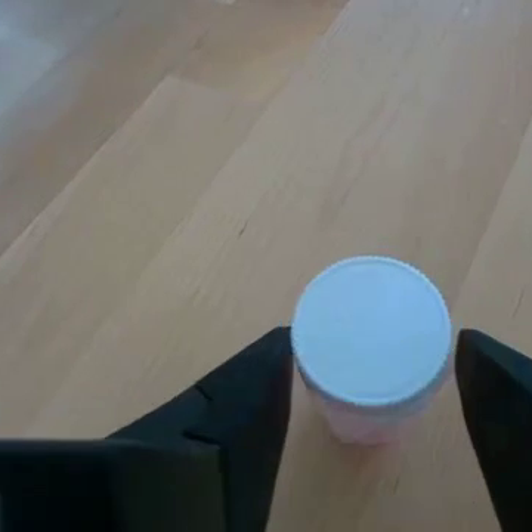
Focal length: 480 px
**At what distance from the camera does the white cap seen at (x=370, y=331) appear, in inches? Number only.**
3.1

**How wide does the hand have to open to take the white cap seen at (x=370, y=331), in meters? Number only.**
0.026

